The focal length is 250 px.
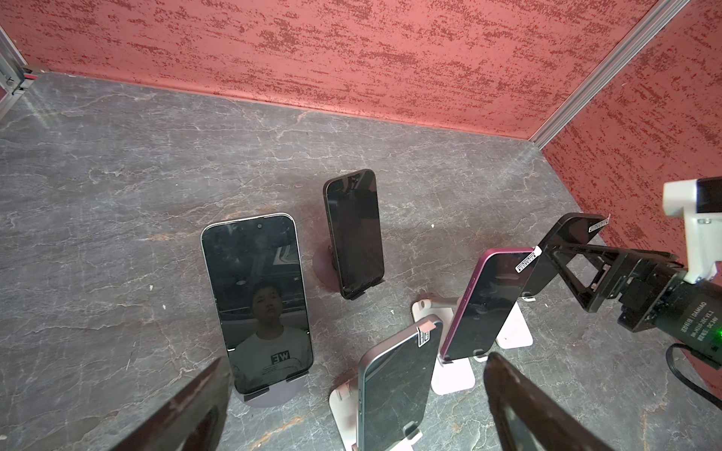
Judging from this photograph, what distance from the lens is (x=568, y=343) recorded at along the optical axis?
16.39 inches

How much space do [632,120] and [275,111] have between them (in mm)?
812

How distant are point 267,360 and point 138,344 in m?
0.16

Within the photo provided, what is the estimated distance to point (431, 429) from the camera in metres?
0.30

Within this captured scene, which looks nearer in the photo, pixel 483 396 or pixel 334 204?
pixel 334 204

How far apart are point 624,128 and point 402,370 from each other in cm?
79.5

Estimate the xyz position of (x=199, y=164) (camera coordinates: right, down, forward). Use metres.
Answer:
(-0.256, -0.089, 0.411)

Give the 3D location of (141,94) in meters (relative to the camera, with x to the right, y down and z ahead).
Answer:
(-0.388, -0.216, 0.455)

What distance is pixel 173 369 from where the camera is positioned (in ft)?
0.88

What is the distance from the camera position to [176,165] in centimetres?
39.8

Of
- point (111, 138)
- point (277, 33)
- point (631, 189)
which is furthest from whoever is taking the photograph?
point (631, 189)

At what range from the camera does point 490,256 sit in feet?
0.79

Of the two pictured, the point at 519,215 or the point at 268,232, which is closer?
the point at 268,232

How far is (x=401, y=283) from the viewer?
393 millimetres

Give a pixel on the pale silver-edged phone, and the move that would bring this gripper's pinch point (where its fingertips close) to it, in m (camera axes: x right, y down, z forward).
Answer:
(394,390), offset (0.028, 0.067, 0.098)

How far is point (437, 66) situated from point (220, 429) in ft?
2.12

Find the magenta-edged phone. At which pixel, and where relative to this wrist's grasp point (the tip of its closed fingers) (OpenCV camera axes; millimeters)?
(484, 304), offset (135, 30, 176)

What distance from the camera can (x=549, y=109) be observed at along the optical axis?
2.336ft

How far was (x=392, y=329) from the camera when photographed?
35.3 centimetres
